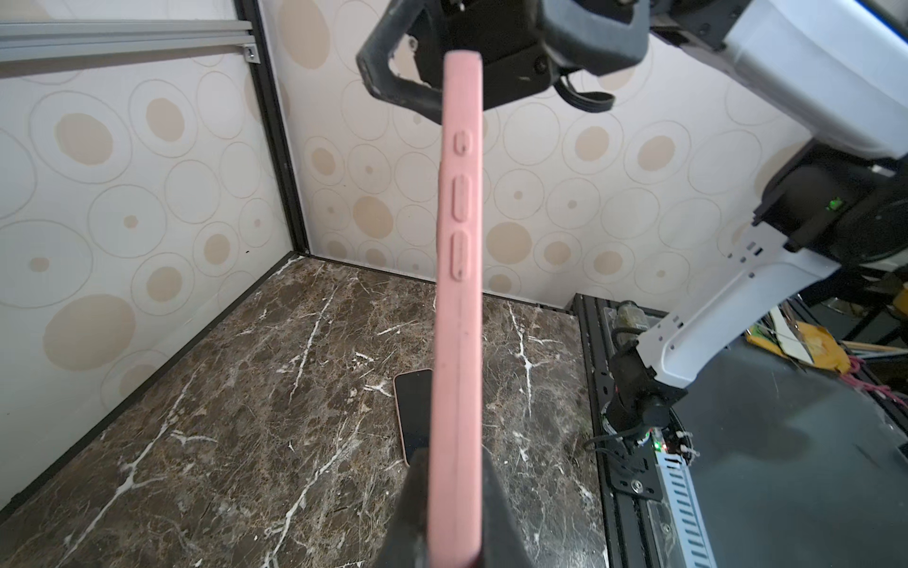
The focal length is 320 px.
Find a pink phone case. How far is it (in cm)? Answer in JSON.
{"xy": [455, 436], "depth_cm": 6.4}
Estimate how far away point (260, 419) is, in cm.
48.3
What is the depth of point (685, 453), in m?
0.487
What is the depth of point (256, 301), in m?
0.671
